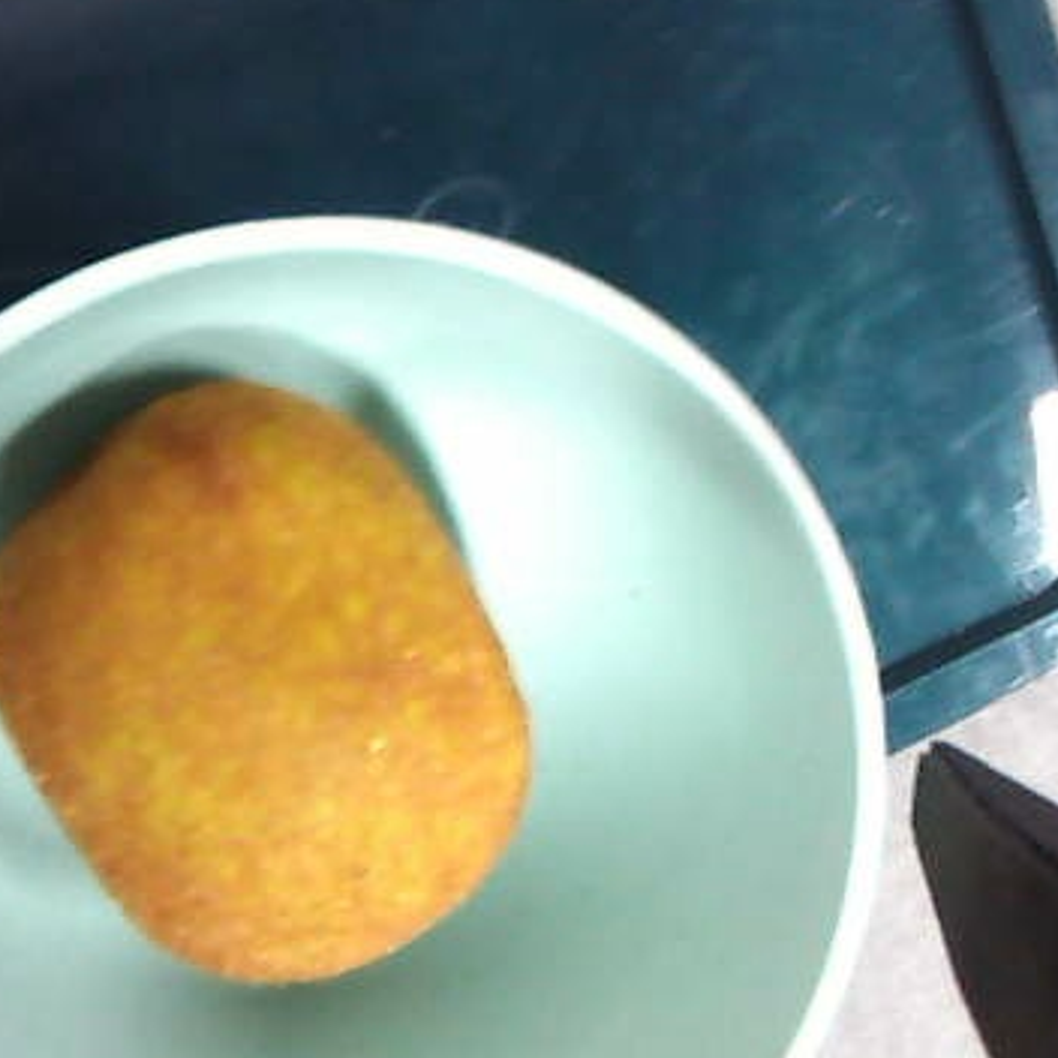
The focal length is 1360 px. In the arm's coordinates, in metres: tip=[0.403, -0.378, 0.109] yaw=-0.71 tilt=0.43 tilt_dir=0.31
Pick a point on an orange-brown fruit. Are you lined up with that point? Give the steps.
Orange-brown fruit: pixel (256, 680)
Where the gripper would land: (389, 736)
Error right in the image ≈ -0.014 m
Error up in the image ≈ 0.006 m
Image right, in the arm's axes = (cos(yaw), sin(yaw)) = (cos(-0.71), sin(-0.71)) = (0.758, -0.652)
Image up, in the arm's axes = (-sin(yaw), cos(yaw)) = (0.652, 0.758)
Move = error right * image right + error up * image up = -0.014 * (0.758, -0.652) + 0.006 * (0.652, 0.758) = (-0.007, 0.014) m
Target = tip + move = (0.403, -0.378) + (-0.007, 0.014) = (0.396, -0.364) m
Length of the move = sqrt((-0.007)^2 + 0.014^2) = 0.016 m
Lined up (within 0.02 m)? 0.016 < 0.02, so yes
